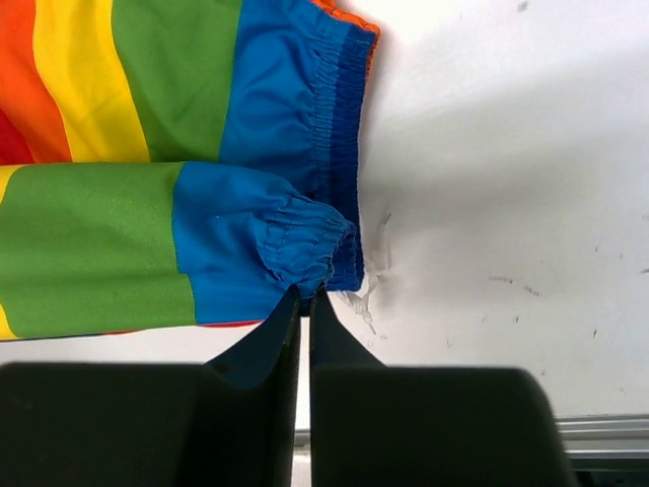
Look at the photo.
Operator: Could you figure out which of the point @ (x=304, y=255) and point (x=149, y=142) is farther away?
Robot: point (x=149, y=142)
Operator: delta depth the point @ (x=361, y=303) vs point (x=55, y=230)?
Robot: approximately 0.131 m
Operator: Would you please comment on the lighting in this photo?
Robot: The scene is brightly lit, with a soft shadow falling across the white surface on the right.
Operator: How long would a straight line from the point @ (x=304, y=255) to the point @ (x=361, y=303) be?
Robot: approximately 0.167 m
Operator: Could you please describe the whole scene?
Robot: A garment with broad red, orange, yellow, green and blue stripes lies on a white surface with scattered dark marks. Its blue ends are gathered with elastic, and the tips of a black gripper meet at the gathered end of the upper layer.
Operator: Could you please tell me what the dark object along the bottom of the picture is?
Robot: It is a black gripper with two fingers that meet at their tips.
